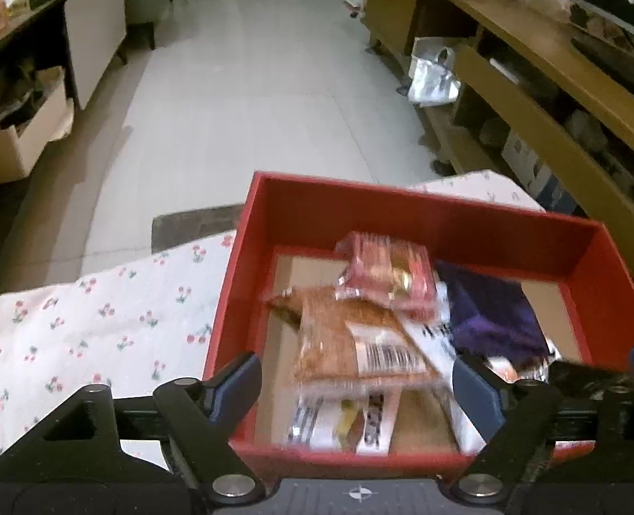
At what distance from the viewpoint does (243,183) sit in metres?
0.86

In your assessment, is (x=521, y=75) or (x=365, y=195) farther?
(x=521, y=75)

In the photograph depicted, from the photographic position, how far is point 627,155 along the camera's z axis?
1.401ft

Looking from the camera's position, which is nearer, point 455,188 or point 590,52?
point 455,188

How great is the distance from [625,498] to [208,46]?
165.8 centimetres

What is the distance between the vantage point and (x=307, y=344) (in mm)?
215

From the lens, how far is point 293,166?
35.87 inches

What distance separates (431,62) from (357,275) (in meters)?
0.84

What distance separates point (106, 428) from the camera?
0.07 metres

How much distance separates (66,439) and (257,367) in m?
0.07

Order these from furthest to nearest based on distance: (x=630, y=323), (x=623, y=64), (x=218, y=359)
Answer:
(x=623, y=64)
(x=630, y=323)
(x=218, y=359)

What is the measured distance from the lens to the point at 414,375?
0.685 ft

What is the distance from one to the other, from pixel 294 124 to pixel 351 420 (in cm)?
91.8

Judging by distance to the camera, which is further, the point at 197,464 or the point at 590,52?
the point at 590,52

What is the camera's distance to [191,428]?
0.08m

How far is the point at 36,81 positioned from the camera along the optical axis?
0.65 meters

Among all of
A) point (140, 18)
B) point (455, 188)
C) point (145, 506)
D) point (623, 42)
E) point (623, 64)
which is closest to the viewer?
point (145, 506)

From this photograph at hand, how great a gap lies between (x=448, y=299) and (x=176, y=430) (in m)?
0.25

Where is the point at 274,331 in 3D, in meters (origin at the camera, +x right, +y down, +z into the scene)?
(-0.029, 0.050, 0.285)

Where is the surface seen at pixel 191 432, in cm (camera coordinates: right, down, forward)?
(-2.7, 3.6, 7.9)

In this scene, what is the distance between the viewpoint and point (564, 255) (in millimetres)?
318

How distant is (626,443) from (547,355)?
0.22 meters

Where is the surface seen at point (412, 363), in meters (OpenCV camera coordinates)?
(0.050, 0.056, 0.213)
